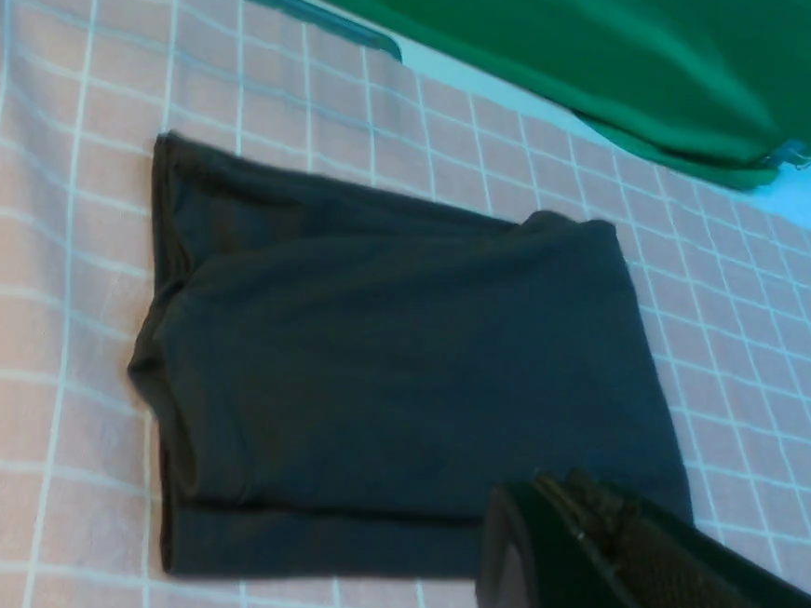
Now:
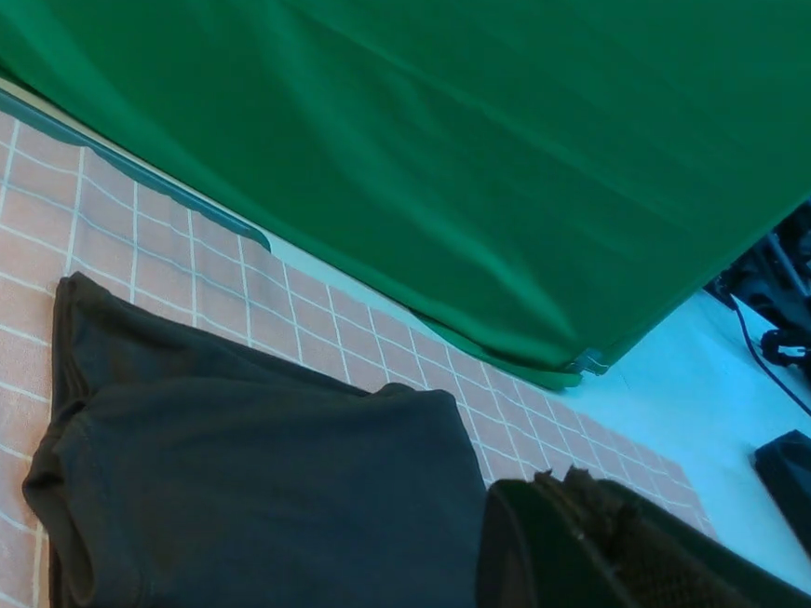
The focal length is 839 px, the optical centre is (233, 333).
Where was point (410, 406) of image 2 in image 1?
[558, 245]
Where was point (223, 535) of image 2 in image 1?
[334, 411]
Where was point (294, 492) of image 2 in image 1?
[416, 355]
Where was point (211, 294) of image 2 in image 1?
[330, 127]
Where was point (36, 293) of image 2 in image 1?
[132, 155]
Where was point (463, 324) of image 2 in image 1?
[634, 123]
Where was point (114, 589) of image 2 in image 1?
[218, 480]
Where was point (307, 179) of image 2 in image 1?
out of view
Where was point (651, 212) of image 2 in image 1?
out of view
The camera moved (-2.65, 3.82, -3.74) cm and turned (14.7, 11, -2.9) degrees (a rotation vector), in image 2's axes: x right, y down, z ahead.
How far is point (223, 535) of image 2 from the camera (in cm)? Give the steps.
Match in image 1: (334, 411)
Lens distortion: small
Without the rotation = (334, 411) rotated by (-14.7, -11, 2.9) degrees = (163, 640)
Disparity in y = 640 - 535 = 105 px
Pixels from centre = 640 - 333 = 307 px
Depth = (focal length * move down - pixels from centre * move ahead) / disparity = (839 * 3.82 - 307 * (-3.74)) / 105 = (3204.98 - (-1148.18)) / 105 = 4353.16 / 105 = 41.5 cm
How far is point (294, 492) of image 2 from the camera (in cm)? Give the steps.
Match in image 1: (416, 355)
Lens distortion: small
Without the rotation = (416, 355) rotated by (-14.7, -11, 2.9) degrees = (248, 580)
Disparity in y = 580 - 492 = 88 px
Pixels from centre = 580 - 333 = 247 px
Depth = (focal length * move down - pixels from centre * move ahead) / disparity = (839 * 3.82 - 247 * (-3.74)) / 88 = (3204.98 - (-923.78)) / 88 = 4128.76 / 88 = 46.9 cm
